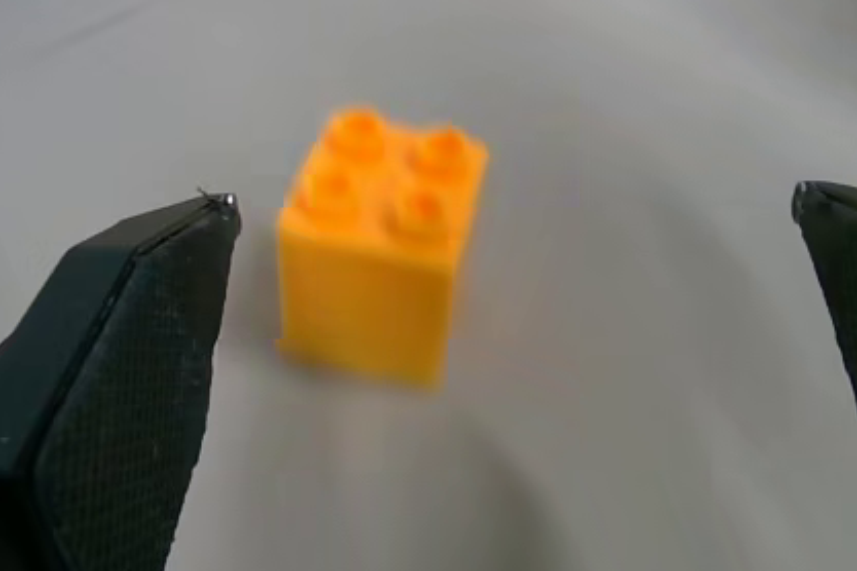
[request] What's the camera depth reading for the yellow-orange cube at (381, 239)? Answer in cm. Round it.
[reply] 13 cm
[request] Does the yellow-orange cube at (381, 239) have a width larger than 7 cm? Return a boolean.
[reply] False
[request] Before I go further, how long is the yellow-orange cube at (381, 239)? Answer in cm. Round it.
[reply] 5 cm
